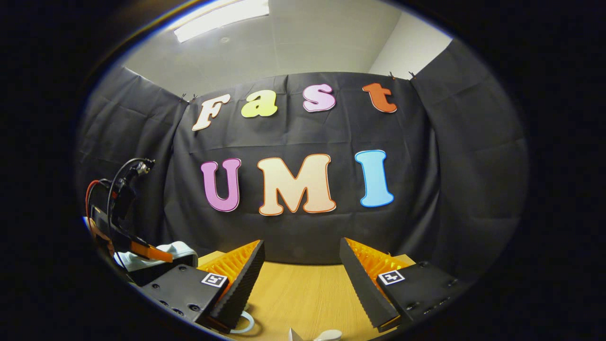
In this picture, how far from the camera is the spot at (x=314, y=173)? Approximately 74.2 cm.
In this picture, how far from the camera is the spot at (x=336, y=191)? Approximately 71.6 cm.
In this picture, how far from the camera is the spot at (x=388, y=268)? Approximately 8.0 cm.
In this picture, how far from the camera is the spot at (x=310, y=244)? Approximately 68.7 cm.
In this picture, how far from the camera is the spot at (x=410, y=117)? Approximately 71.1 cm.
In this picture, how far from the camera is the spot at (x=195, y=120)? Approximately 87.5 cm.
